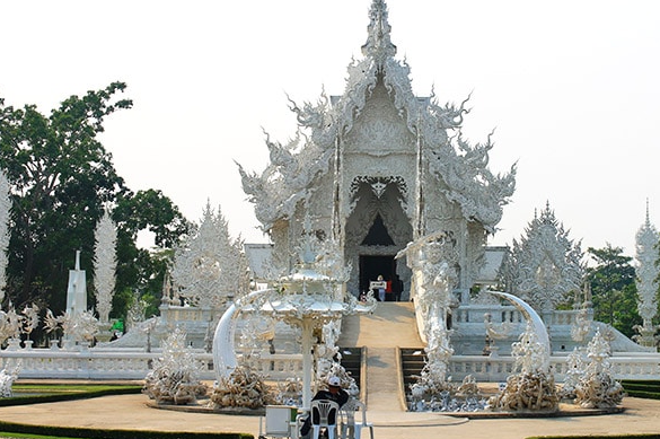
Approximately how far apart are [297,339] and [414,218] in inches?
232

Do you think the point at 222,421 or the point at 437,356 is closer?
the point at 222,421

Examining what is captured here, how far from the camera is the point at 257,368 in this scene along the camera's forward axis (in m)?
20.9

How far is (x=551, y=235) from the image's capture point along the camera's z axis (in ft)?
108

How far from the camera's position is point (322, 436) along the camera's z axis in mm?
14705

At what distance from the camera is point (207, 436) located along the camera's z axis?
15.0 metres

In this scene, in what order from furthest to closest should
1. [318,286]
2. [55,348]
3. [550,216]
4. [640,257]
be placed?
1. [640,257]
2. [550,216]
3. [55,348]
4. [318,286]

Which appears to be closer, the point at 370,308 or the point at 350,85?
the point at 370,308

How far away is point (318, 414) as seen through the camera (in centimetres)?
1454

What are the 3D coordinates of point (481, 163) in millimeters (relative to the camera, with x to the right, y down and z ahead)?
(4207, -1570, 33755)

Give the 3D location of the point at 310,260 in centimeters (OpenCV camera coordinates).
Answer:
(-27, 56, 1695)

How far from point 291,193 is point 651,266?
46.4ft

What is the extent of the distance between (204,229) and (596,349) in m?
15.1

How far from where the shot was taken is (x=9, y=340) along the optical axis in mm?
27196

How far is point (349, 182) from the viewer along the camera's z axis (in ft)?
110

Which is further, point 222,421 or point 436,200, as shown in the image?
point 436,200

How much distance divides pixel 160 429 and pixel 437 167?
17845 mm

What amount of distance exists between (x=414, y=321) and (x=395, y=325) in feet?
2.64

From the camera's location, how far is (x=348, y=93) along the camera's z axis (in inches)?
1322

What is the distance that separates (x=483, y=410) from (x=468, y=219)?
45.2ft

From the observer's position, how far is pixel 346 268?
30602mm

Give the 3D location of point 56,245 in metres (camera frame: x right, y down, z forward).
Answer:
(-9.72, 0.92, 43.82)

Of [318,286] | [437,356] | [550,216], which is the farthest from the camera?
[550,216]
